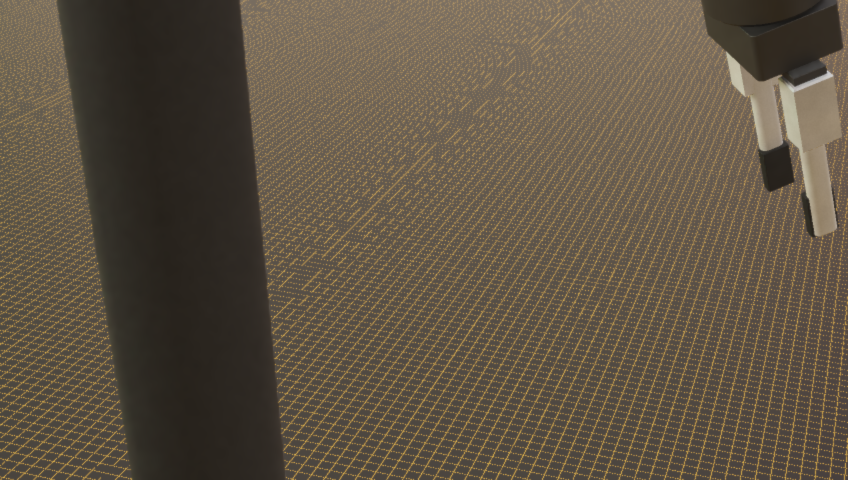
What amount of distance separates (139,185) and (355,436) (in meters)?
0.75

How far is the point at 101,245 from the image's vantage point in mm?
506

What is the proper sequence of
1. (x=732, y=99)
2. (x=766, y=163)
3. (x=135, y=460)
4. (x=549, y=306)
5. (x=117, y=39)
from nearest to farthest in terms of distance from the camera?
1. (x=117, y=39)
2. (x=135, y=460)
3. (x=766, y=163)
4. (x=549, y=306)
5. (x=732, y=99)

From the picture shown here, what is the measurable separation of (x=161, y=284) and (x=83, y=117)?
0.06m

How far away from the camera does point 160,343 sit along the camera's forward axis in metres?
0.51

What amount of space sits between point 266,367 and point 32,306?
3.039 feet

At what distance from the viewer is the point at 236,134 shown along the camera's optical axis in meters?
0.49

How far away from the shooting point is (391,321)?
1.41 meters

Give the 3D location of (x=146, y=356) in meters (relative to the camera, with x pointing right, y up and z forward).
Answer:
(-0.099, -0.042, 0.514)

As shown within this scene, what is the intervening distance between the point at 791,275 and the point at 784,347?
0.18 m

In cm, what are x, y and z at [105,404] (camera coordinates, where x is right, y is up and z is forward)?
(-27.4, -14.1, 123.5)

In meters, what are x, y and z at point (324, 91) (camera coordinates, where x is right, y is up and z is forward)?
(-0.147, 0.220, 2.123)

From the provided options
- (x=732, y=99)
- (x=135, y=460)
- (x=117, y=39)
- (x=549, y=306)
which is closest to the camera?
(x=117, y=39)

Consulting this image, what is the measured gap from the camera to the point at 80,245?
1.55 m

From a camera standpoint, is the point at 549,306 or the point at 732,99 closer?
the point at 549,306

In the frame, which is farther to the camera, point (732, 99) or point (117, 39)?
point (732, 99)

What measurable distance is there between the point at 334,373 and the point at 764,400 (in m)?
0.39

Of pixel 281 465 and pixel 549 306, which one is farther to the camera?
pixel 549 306

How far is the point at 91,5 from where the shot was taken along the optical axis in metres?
0.46

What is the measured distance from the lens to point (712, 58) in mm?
2406

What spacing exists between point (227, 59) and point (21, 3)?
218.3 cm

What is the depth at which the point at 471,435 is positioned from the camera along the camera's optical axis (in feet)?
3.99

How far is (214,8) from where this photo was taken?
464mm
